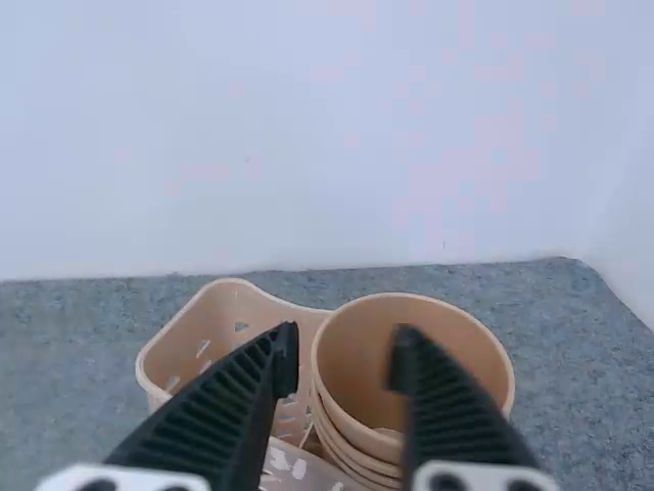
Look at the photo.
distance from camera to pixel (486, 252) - 0.530 m
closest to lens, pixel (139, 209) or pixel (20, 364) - Pixel (20, 364)
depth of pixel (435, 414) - 0.089 m
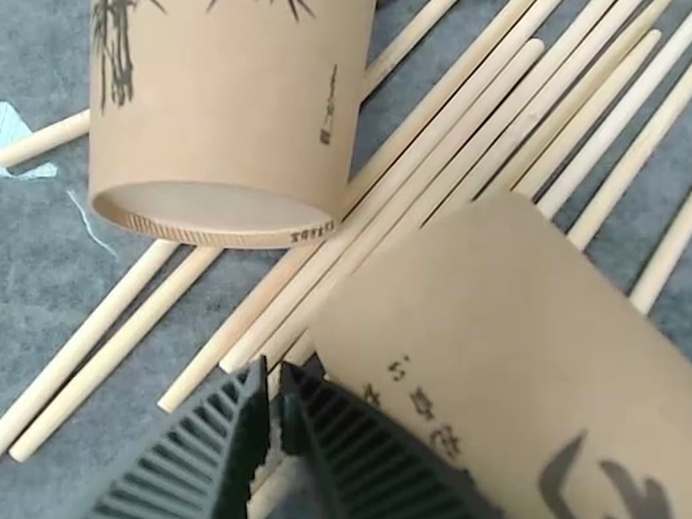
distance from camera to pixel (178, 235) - 0.138 m
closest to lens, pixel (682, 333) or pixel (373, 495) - Pixel (373, 495)
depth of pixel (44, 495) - 0.132 m
